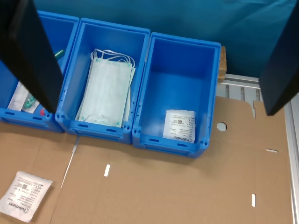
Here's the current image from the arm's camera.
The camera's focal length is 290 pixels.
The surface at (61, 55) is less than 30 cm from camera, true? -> No.
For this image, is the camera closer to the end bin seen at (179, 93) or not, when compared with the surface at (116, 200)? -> No.
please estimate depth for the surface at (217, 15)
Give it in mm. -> Around 726 mm.
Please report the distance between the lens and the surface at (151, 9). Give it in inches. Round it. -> About 29 in from the camera.
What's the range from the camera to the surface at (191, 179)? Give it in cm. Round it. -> It's roughly 62 cm from the lens.
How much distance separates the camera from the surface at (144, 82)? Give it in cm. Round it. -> The camera is 58 cm from the surface at (144, 82).
